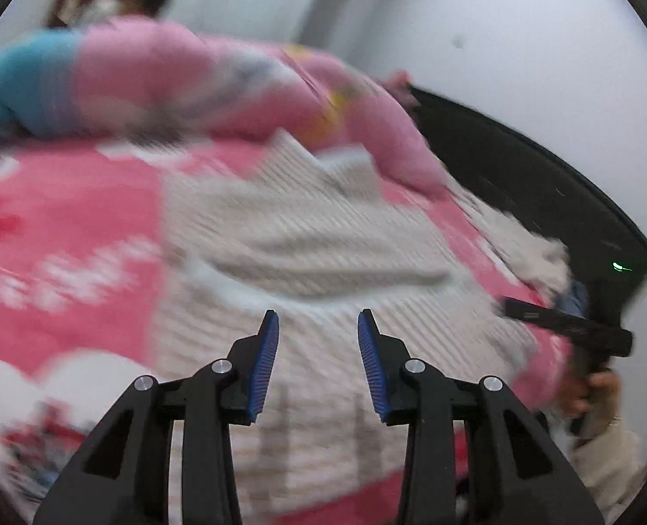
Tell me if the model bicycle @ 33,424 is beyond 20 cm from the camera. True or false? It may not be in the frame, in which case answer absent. absent
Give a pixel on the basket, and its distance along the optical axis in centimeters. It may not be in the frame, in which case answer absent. absent
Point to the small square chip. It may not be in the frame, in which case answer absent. absent
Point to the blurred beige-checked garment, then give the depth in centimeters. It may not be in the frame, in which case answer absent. 309,237, 27.7 cm
